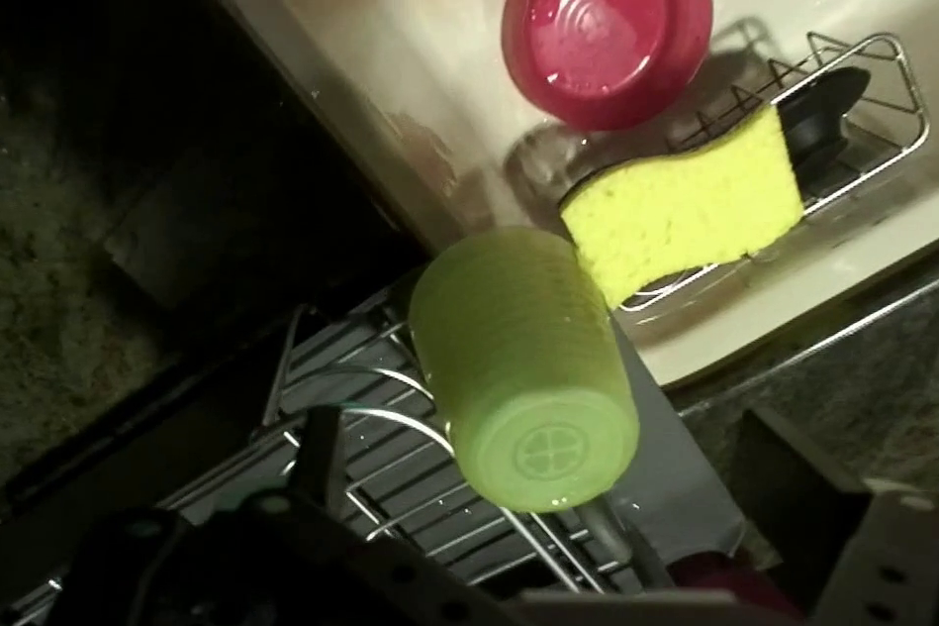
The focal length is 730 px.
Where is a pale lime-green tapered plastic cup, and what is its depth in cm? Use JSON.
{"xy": [518, 355], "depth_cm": 21.6}
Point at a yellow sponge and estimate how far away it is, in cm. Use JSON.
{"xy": [673, 214], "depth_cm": 38.9}
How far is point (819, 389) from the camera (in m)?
0.39
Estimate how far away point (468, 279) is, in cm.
24.1
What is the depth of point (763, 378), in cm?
38.3
